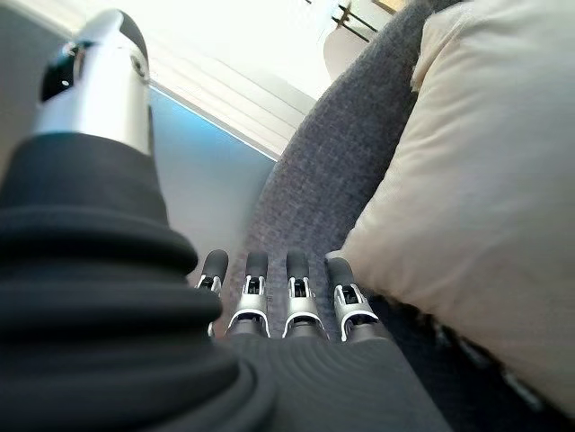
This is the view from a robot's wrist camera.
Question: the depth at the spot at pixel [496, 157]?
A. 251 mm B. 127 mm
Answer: A

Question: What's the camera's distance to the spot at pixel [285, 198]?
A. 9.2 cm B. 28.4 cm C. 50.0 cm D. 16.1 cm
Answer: C

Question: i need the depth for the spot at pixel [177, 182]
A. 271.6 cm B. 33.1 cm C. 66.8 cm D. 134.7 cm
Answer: C

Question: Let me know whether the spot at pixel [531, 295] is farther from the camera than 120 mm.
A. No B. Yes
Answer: B

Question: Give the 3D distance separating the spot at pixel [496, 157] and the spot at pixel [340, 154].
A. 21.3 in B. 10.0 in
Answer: B

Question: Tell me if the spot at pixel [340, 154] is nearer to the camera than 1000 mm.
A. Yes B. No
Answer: A

